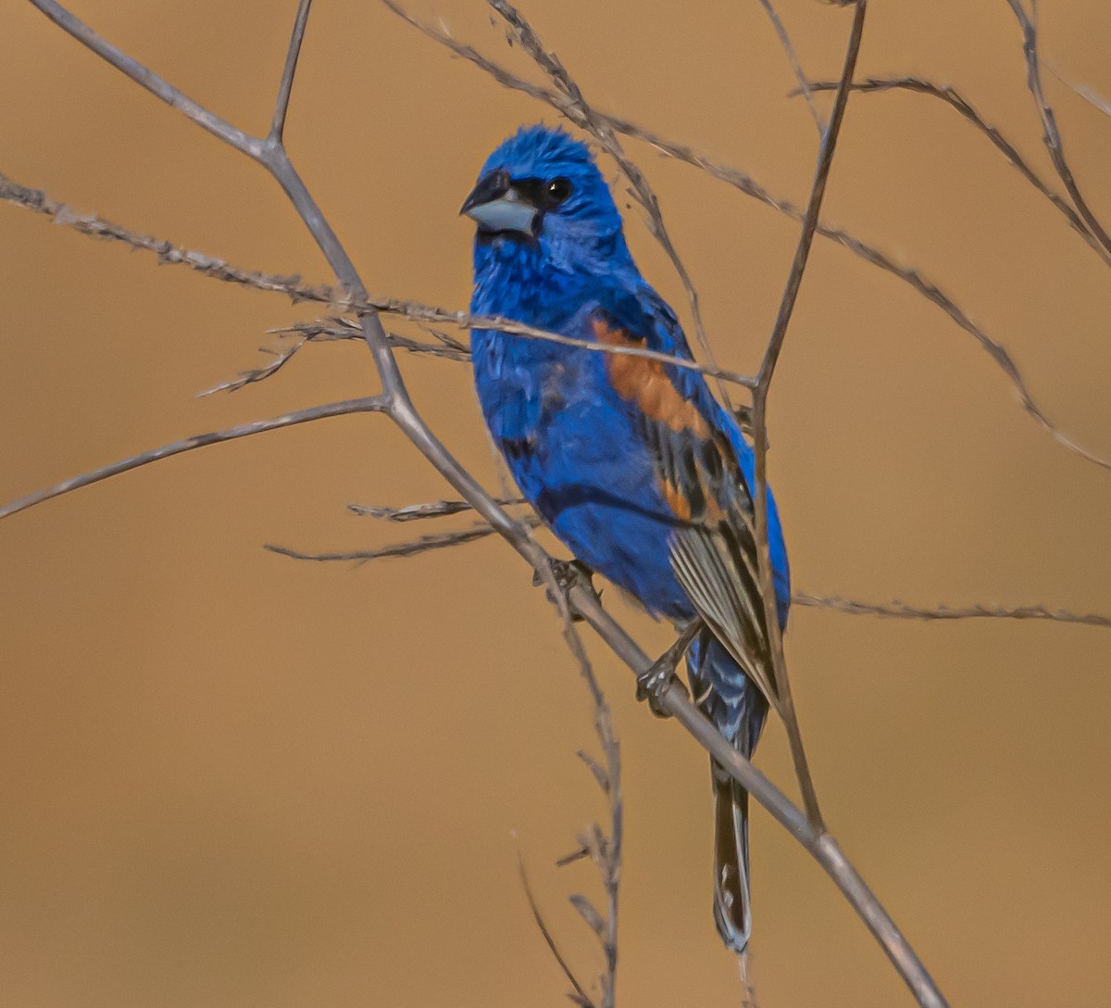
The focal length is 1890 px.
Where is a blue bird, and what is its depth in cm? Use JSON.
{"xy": [627, 443], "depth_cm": 32.1}
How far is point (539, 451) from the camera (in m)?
0.324
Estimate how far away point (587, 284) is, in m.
0.334
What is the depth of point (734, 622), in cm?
30.1
